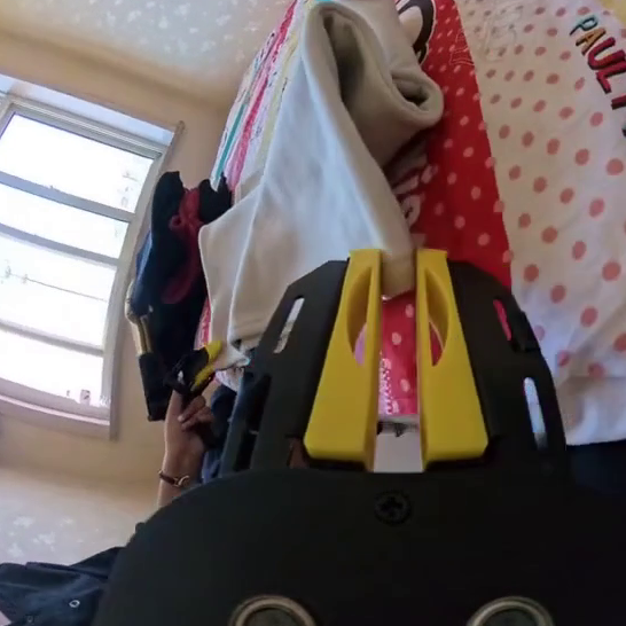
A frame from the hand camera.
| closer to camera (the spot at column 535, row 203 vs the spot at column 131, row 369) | the spot at column 535, row 203 |
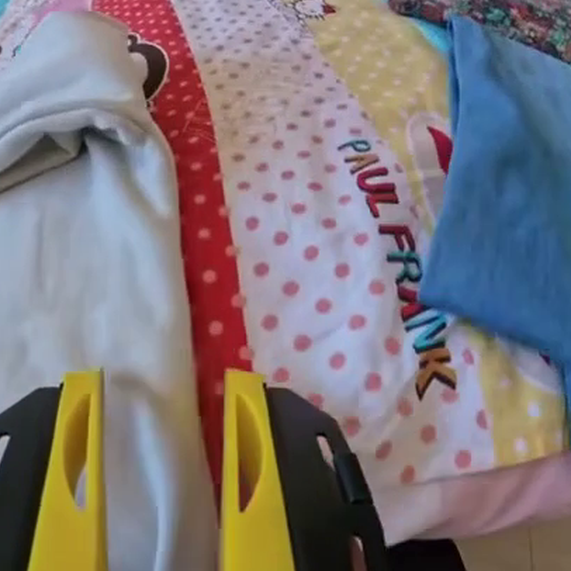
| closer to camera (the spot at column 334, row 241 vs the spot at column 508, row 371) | the spot at column 508, row 371 |
